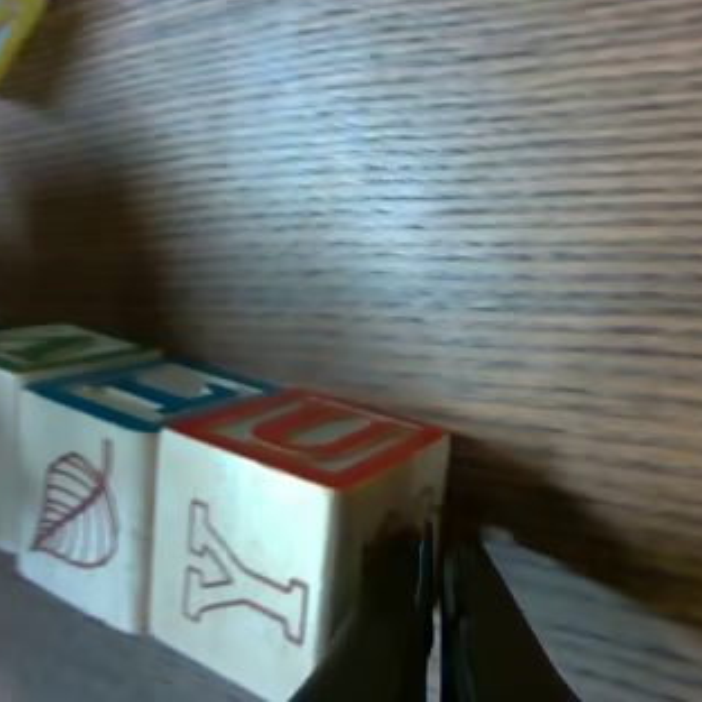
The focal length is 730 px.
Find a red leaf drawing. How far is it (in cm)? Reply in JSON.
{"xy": [75, 534], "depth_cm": 10.4}
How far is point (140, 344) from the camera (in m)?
0.140
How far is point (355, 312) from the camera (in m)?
0.116
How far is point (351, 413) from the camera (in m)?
0.112
